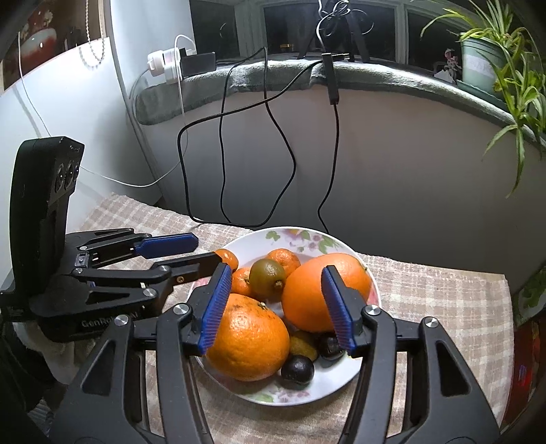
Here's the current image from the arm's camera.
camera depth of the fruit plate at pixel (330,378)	12 cm
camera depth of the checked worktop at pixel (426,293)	18 cm
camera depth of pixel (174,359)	5 cm
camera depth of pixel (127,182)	46 cm
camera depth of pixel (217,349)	11 cm
